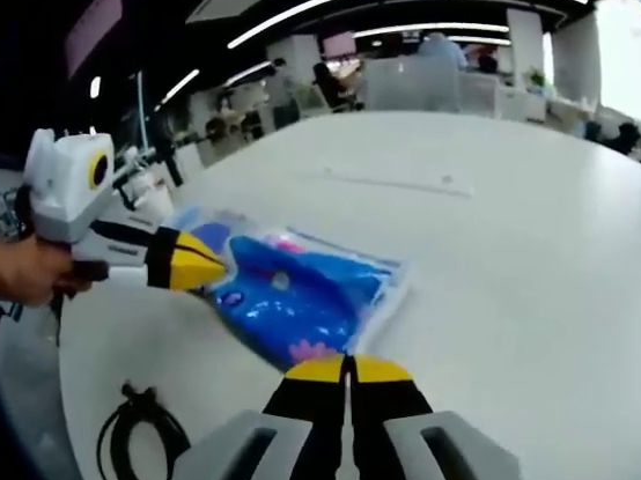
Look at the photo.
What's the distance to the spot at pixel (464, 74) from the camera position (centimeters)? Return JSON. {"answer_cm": 125.7}
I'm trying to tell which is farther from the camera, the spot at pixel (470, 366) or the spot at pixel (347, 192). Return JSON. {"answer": "spot at pixel (347, 192)"}
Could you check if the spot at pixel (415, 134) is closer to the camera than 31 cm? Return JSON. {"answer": false}
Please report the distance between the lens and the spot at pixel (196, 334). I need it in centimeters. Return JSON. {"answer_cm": 19.6}
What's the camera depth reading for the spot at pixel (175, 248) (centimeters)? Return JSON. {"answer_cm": 17.2}
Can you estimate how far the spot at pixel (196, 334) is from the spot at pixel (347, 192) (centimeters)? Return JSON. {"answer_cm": 26.0}
